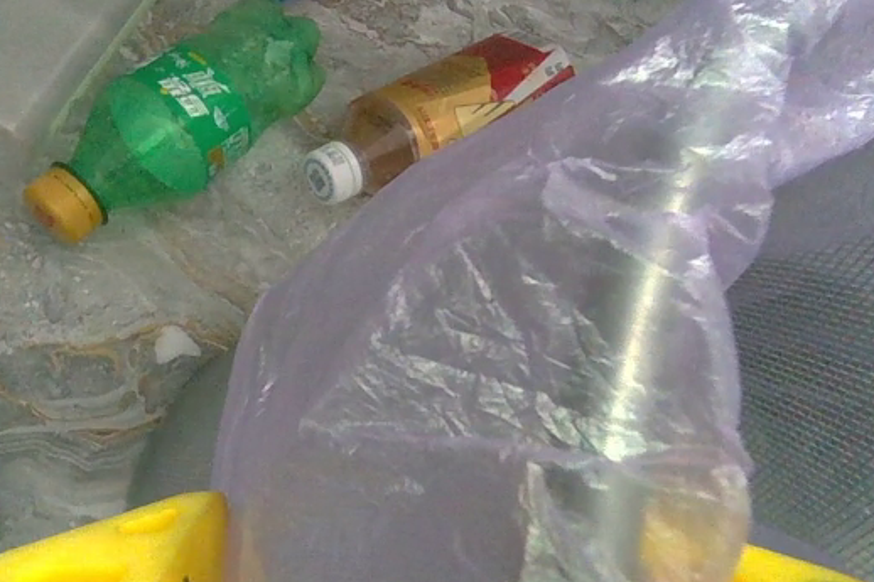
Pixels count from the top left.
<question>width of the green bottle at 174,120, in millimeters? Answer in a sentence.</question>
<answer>The real width of the green bottle at 174,120 is roughly 55 mm.</answer>
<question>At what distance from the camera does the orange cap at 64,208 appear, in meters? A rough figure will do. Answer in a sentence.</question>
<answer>In this image, the depth of the orange cap at 64,208 is roughly 0.27 m.</answer>
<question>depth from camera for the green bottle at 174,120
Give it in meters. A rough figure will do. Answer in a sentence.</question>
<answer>In camera coordinates, the green bottle at 174,120 has a depth of 0.28 m.</answer>
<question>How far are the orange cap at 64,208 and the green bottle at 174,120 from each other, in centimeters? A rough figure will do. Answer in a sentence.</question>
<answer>The Euclidean distance from the orange cap at 64,208 to the green bottle at 174,120 measures 6 cm.</answer>
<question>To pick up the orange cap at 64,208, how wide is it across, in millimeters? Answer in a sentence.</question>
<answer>The estimated width of the orange cap at 64,208 is 29 mm.</answer>
